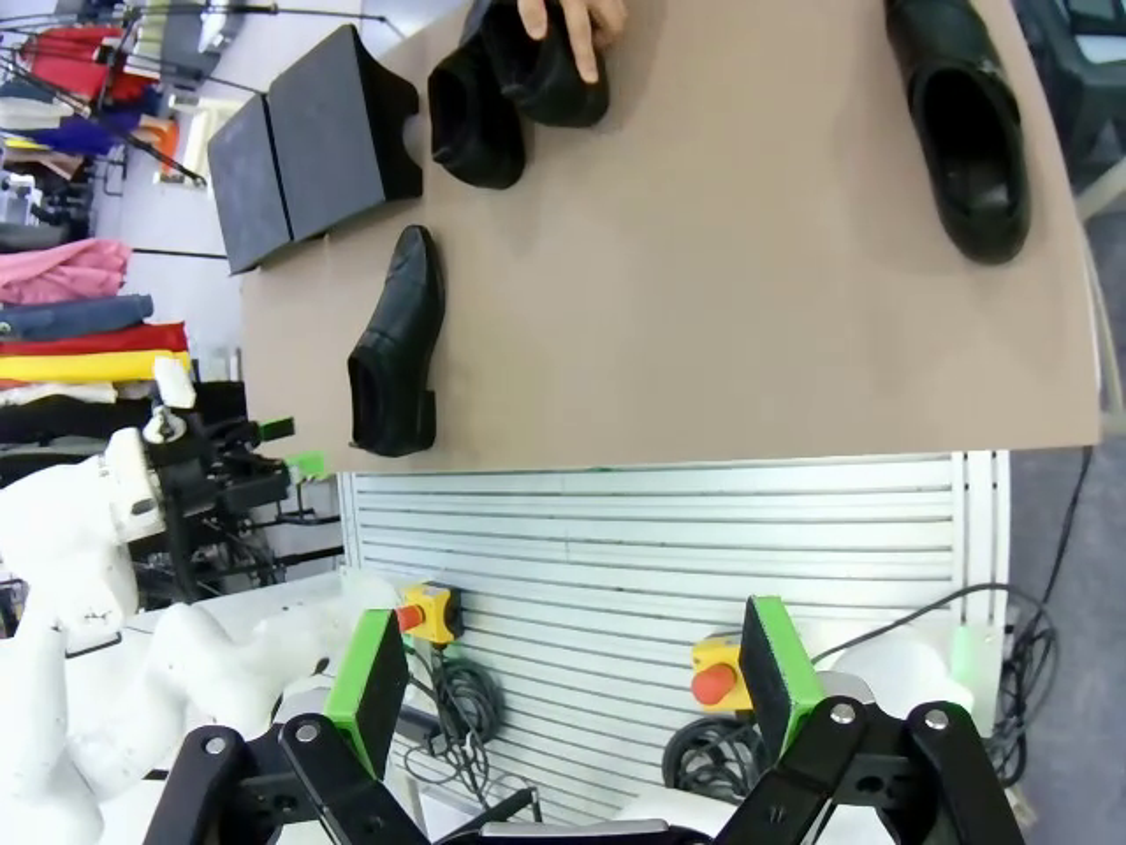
**Any idea how far the black loafer seen at column 537, row 74 is from the shoe seen at column 389, row 361?
[A] 13 inches
[B] 24 inches
[C] 7 inches
[D] 4 inches**
A

**Edge to edge, how wide is the shoe seen at column 389, row 361?
[A] 35 inches
[B] 7 inches
[C] 3 inches
[D] 16 inches**
C

**So how far away from us is the black loafer seen at column 537, row 74 in this picture?
[A] 43 inches
[B] 20 inches**
B

**So how far away from us is the shoe seen at column 389, row 361 in this picture?
[A] 18 inches
[B] 27 inches
[C] 12 inches
[D] 39 inches**
B

